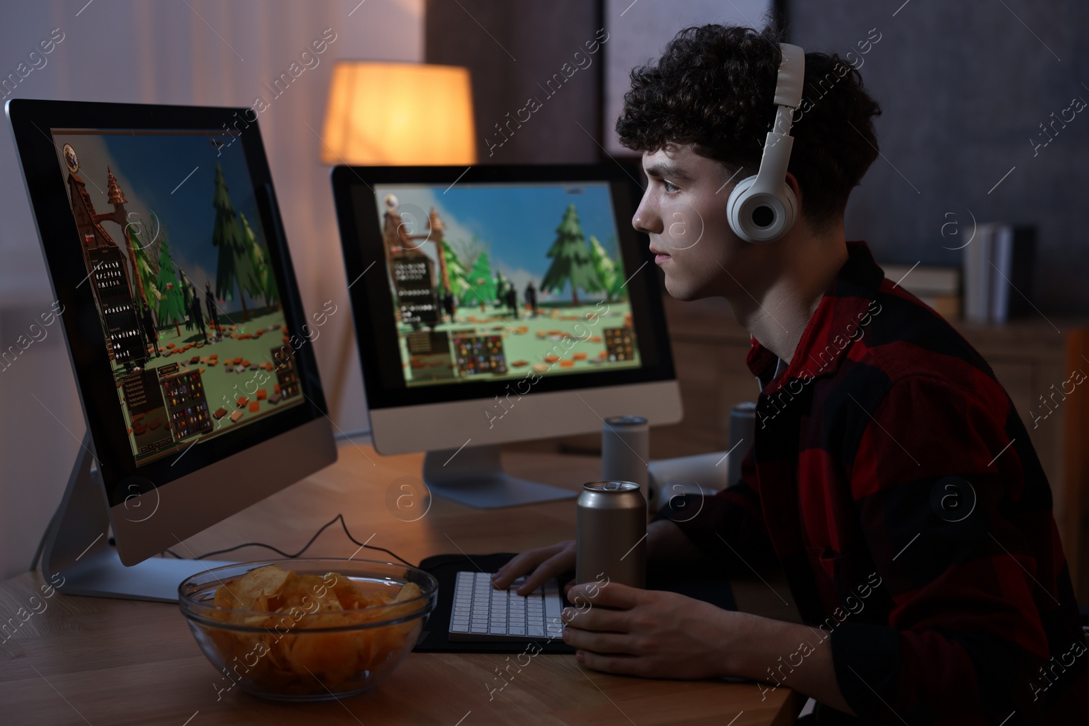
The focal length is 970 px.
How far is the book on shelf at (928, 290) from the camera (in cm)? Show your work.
Edge pixels: (885, 276), (960, 281)
Real size ≈ 20.5 cm
Apparent size = √((960 - 885)² + (281 - 276)²) = 75 px
Depth = focal length × real size / apparent size = 970 × 20.5 / 75 = 265.1 cm
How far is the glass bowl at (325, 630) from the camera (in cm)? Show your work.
Edge pixels: (178, 599), (437, 599)
Real size ≈ 21.7 cm
Apparent size = 437 - 178 = 259 px
Depth = focal length × real size / apparent size = 970 × 21.7 / 259 = 81.3 cm
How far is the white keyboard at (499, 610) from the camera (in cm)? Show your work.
Edge pixels: (451, 606), (561, 607)
Real size ≈ 11.7 cm
Apparent size = √((561 - 451)² + (607 - 606)²) = 110 px
Depth = focal length × real size / apparent size = 970 × 11.7 / 110 = 103.2 cm
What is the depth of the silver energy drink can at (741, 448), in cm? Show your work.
Edge pixels: (740, 402), (736, 483)
Real size ≈ 13.1 cm
Apparent size = √((740 - 736)² + (483 - 402)²) = 81 px
Depth = focal length × real size / apparent size = 970 × 13.1 / 81 = 156.9 cm
